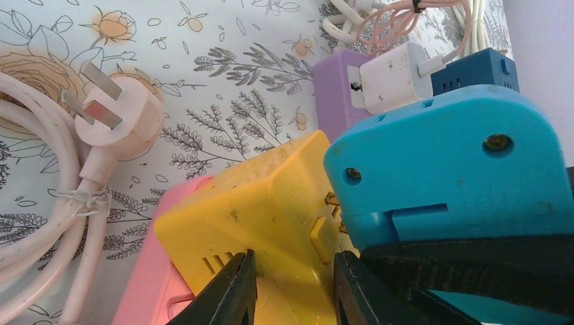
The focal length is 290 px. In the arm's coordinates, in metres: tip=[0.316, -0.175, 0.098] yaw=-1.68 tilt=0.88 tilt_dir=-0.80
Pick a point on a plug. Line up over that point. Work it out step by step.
Plug: pixel (120, 116)
Spot straight below the gripper: (293, 267)
Error right in the picture ≈ -0.048 m
Error up in the picture ≈ 0.060 m
Picture right, in the arm's axes = (cos(yaw), sin(yaw)) = (cos(-1.68), sin(-1.68)) = (-0.109, -0.994)
Picture up, in the arm's axes = (-sin(yaw), cos(yaw)) = (0.994, -0.109)
Move = error right × picture right + error up × picture up = -0.048 × (-0.109, -0.994) + 0.060 × (0.994, -0.109) = (0.065, 0.041) m
New position = tip + move = (0.316, -0.175) + (0.065, 0.041) = (0.381, -0.134) m
Distance to move = √(0.065² + 0.041²) = 0.077 m
Already lined up (within 0.02 m)? 0.077 ≥ 0.02, so no
